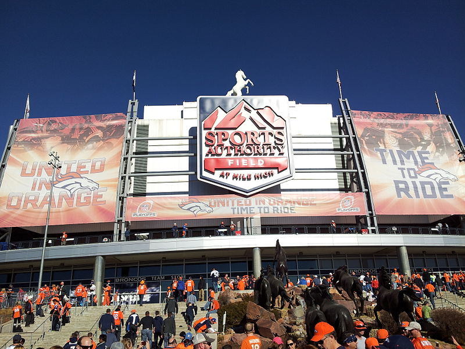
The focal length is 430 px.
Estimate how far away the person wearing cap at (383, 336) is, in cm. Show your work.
Edges: (382, 328), (382, 343)
Actual span ≈ 29.4 cm
Span in the image = 343 - 328 = 15 px
Distance = focal length × actual span / span in the image = 430 × 29.4 / 15 = 842.8 cm
